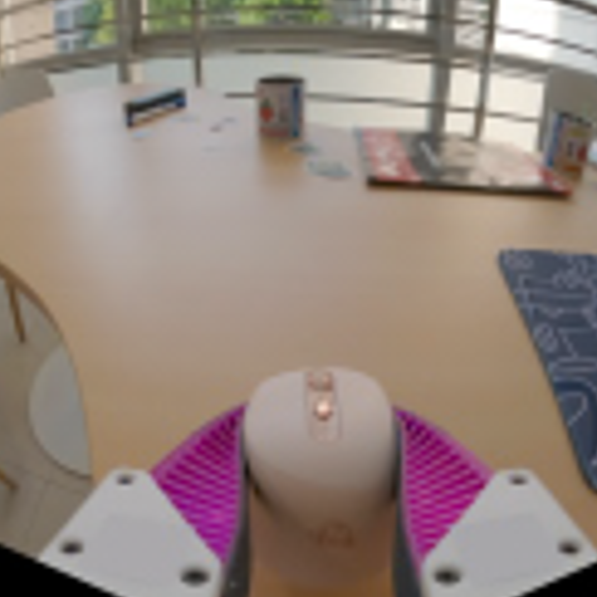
The point at column 477, row 193 has a depth from the camera of 46.8 cm.
The point at column 496, row 359 is more remote from the camera than the point at column 110, row 511 by 19.0 cm.
The Euclidean distance from the point at column 227, row 154 to the point at column 95, row 203 measures 19.7 cm.
Measured point to point, the point at column 252, row 154 and the point at column 26, row 56 are 231.2 cm apart.
The point at column 26, row 56 appears at a camera distance of 180.8 cm.
The distance from the point at column 477, row 193 to the point at column 496, row 359 is 26.9 cm.
The z-distance from the camera to the point at column 252, row 154 is 55.2 cm.
